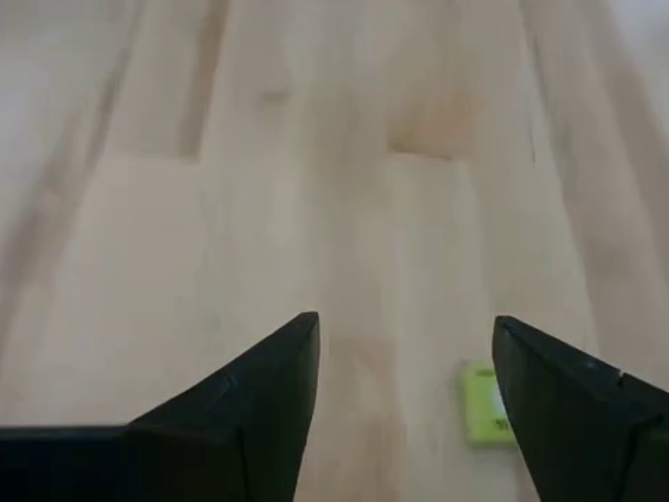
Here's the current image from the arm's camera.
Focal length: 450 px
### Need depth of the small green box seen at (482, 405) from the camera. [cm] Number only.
15.9

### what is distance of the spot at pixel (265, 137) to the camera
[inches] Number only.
8.7

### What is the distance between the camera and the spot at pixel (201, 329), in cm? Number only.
17.6

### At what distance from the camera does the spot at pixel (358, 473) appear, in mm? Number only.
157

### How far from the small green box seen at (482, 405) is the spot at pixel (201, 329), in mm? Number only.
109

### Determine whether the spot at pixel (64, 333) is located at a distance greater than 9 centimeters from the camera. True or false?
true

